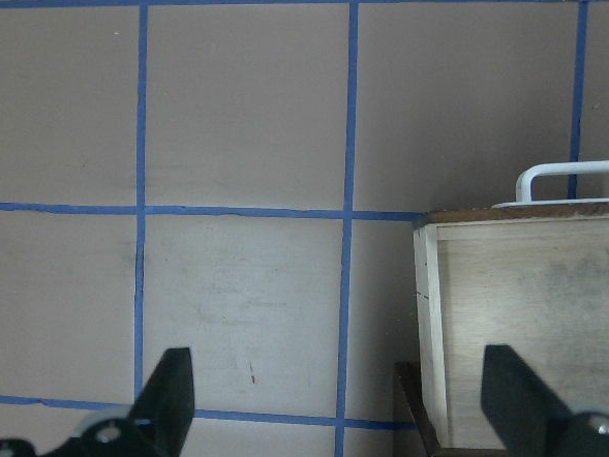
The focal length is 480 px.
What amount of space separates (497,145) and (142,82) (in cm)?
40.3

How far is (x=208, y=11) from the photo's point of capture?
1.790 ft

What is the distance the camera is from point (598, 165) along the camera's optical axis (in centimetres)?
37.4

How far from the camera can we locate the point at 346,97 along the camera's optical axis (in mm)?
536

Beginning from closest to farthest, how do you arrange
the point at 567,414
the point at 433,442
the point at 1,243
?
the point at 567,414
the point at 433,442
the point at 1,243

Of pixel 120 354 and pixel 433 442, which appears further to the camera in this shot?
pixel 120 354

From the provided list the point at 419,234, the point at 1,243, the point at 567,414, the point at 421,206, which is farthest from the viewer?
the point at 1,243

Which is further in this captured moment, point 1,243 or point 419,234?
point 1,243

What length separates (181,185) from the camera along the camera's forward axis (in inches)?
21.81

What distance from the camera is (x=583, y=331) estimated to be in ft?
1.320

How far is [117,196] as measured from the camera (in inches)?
22.07

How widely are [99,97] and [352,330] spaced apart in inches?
15.50

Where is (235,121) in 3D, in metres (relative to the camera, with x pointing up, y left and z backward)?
(0.121, 0.078, -0.547)

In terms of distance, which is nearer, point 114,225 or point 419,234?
point 419,234

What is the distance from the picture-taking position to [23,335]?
1.888 feet

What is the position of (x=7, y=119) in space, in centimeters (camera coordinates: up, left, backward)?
(12.9, 35.0, -56.9)

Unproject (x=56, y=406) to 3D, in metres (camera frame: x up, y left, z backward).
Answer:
(-0.214, 0.298, -0.575)

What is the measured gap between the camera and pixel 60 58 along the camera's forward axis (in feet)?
1.841

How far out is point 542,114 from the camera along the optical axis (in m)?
0.519

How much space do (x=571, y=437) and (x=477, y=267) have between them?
33.3cm

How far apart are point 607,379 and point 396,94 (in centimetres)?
33.9

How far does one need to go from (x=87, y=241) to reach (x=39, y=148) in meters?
0.123

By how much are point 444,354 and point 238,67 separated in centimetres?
37.2
